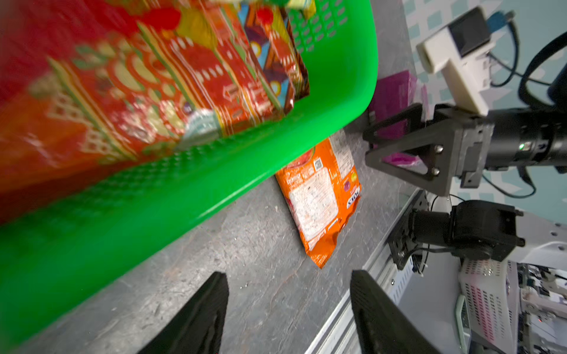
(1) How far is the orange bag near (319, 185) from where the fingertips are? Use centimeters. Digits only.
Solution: 15.1
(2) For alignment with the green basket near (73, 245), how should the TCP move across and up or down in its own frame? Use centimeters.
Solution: left by 6.0; up by 4.5
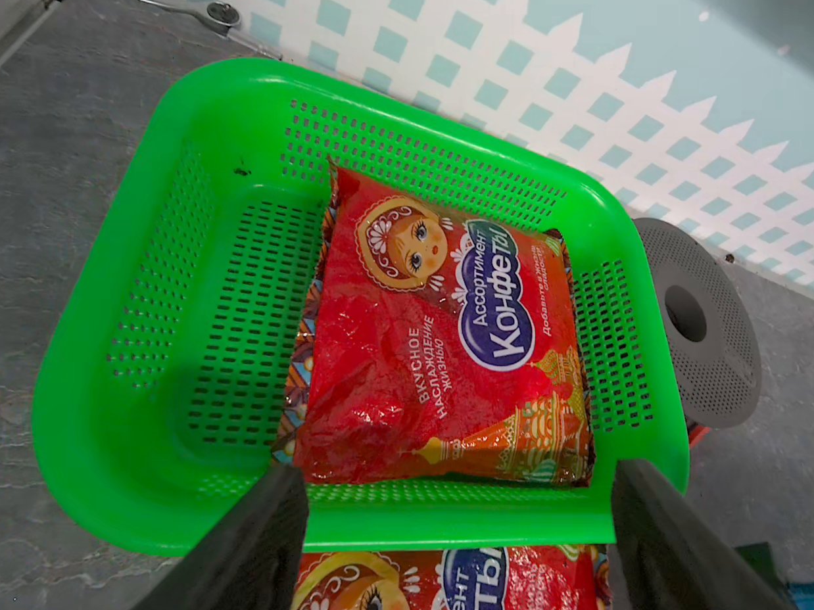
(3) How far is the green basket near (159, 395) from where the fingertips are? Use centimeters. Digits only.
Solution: 24.3
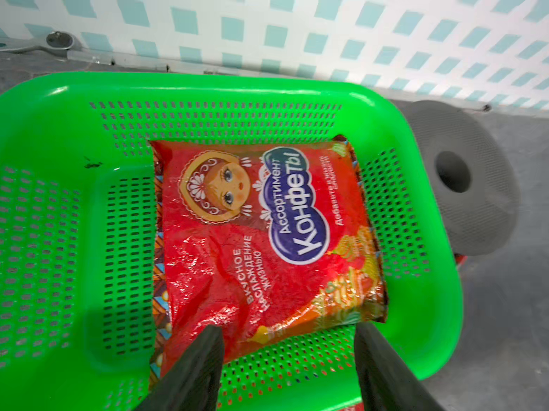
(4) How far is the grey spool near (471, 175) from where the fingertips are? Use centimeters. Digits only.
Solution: 33.0
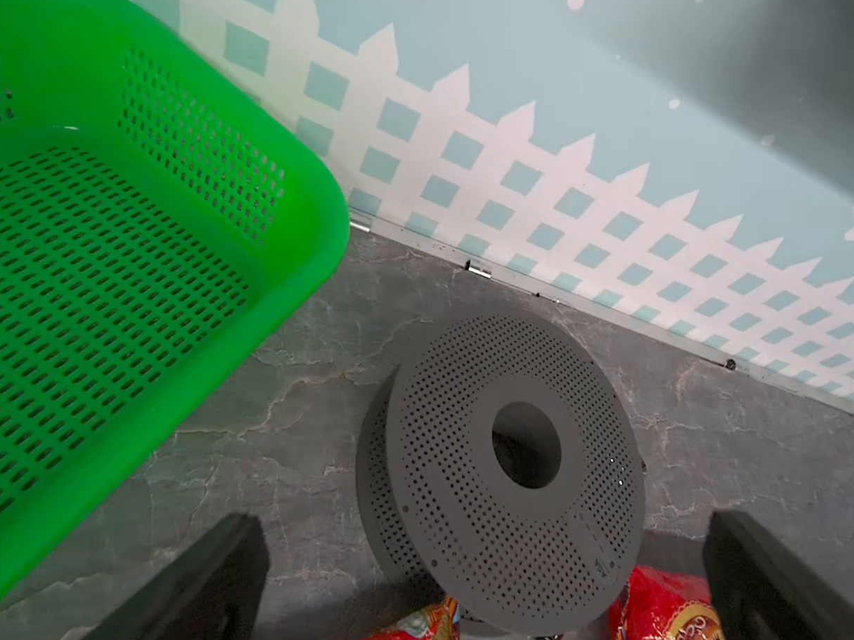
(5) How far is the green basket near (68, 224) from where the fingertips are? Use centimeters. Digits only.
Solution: 36.2
